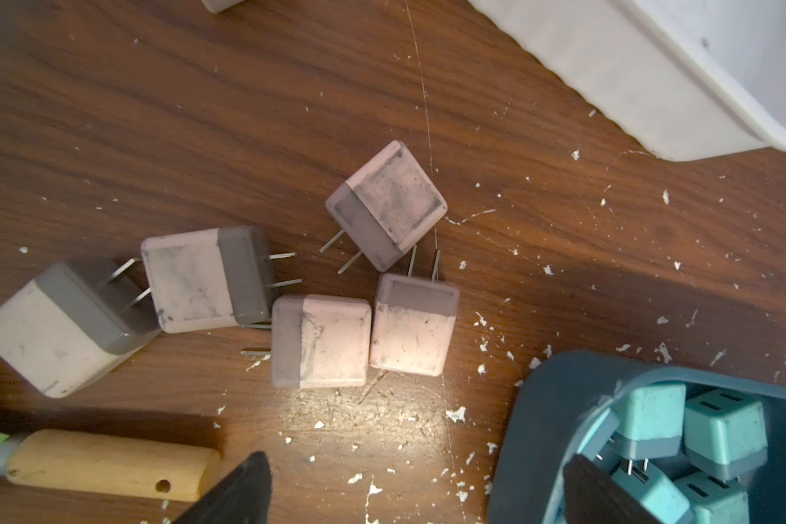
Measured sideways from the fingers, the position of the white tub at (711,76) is 0.113 m right.
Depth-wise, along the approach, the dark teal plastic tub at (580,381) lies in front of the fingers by 0.051 m.
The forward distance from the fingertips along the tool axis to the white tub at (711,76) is 0.072 m.
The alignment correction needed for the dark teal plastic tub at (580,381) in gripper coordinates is 0.084 m right and 0.021 m down.
